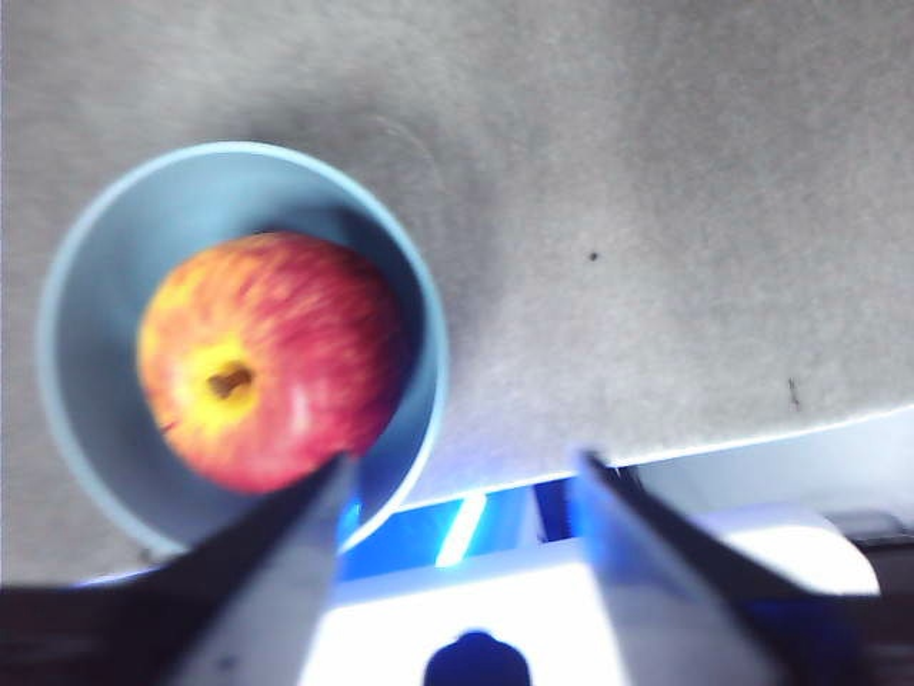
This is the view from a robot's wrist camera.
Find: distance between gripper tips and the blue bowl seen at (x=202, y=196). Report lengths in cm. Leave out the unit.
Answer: 12.7
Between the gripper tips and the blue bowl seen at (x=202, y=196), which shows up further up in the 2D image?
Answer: the blue bowl seen at (x=202, y=196)
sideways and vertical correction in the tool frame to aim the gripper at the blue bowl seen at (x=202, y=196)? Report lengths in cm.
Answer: 8.2 to the left / 4.2 up
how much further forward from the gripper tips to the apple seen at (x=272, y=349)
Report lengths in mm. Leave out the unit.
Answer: 40
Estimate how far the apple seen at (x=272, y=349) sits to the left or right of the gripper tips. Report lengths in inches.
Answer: 2.0 to the left
